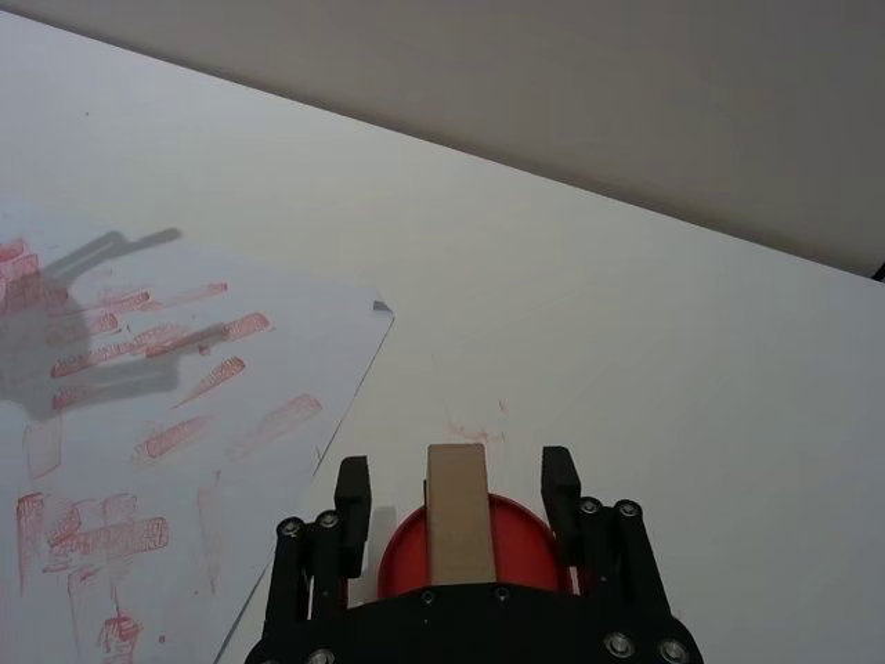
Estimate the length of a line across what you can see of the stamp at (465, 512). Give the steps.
Real size ≈ 1.8 cm
Opposite edges: (426, 516), (490, 511)
Size in the image = √((490 - 426)² + (516 - 511)²) = 64 px
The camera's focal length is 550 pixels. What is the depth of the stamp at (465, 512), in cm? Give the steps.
Distance from the camera = focal length × real size / size in the image = 550 × 1.8 / 64 = 15.5 cm
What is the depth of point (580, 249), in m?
0.309
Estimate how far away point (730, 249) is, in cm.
30.9
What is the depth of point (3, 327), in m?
0.269
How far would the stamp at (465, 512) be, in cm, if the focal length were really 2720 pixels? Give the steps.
Distance from the camera = focal length × real size / size in the image = 2720 × 1.8 / 64 = 76.5 cm
